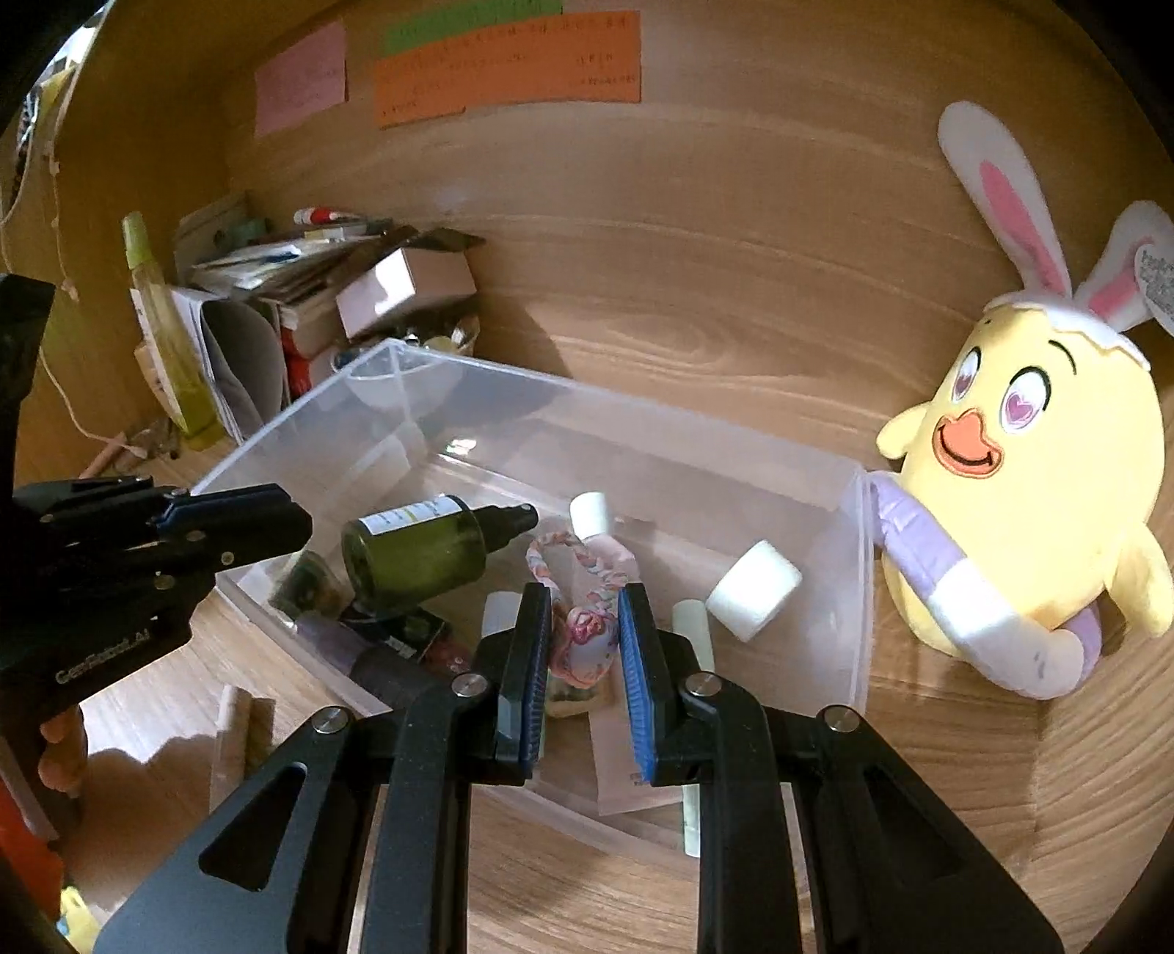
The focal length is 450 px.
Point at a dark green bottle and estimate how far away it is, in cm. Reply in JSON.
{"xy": [409, 555], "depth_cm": 16.6}
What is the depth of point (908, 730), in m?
0.146
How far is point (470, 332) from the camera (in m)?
0.288
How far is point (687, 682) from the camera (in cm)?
7.8
